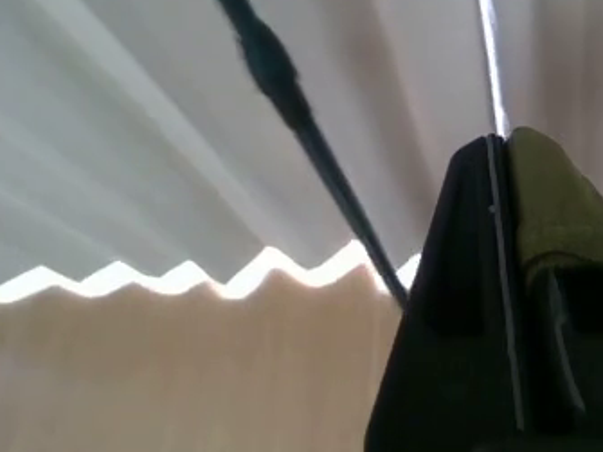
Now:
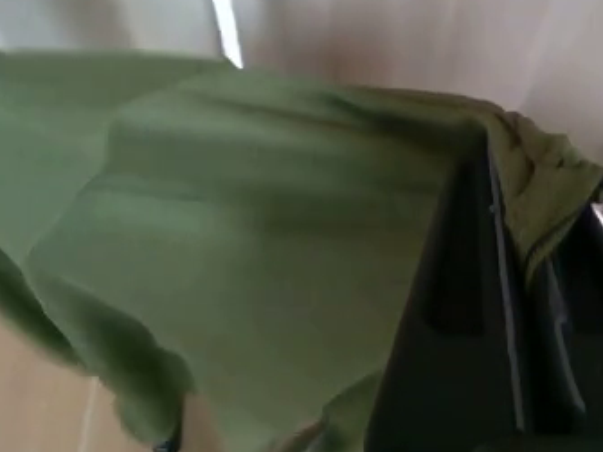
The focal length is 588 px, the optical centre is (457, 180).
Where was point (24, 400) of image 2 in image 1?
[320, 411]
